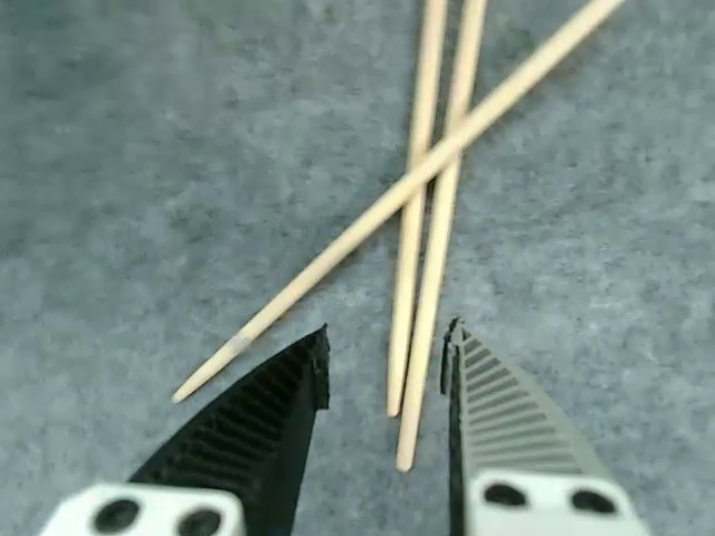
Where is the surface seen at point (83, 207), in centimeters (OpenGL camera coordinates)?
(-9.7, 2.2, -18.0)

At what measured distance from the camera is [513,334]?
0.15m

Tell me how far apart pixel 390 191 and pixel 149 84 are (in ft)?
0.28

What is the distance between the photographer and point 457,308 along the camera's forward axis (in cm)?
15.8

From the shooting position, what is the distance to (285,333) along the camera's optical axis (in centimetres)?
17.4

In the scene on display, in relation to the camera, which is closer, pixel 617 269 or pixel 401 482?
pixel 617 269

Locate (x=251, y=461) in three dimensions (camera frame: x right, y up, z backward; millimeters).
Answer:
(-18, -34, -88)

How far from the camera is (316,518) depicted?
0.623ft

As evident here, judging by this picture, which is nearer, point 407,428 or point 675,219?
point 675,219

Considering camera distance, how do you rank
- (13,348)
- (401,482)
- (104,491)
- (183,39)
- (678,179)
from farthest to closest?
(13,348) → (401,482) → (183,39) → (678,179) → (104,491)

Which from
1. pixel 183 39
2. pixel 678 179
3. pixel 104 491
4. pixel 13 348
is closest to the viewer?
pixel 104 491

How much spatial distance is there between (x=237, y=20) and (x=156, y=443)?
156mm

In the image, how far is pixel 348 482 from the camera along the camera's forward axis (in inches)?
7.19

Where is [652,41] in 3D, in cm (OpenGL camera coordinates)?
(7.5, 5.8, -12.9)

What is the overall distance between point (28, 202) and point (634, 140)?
20.0 cm

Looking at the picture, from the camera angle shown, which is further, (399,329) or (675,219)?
(399,329)

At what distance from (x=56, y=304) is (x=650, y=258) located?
20.4 centimetres

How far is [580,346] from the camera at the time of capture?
15.2 centimetres

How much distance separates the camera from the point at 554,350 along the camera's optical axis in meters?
0.15

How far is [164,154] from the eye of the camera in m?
0.17

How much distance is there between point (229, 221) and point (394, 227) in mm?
56

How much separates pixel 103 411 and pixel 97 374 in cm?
1.6

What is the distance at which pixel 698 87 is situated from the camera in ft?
0.42
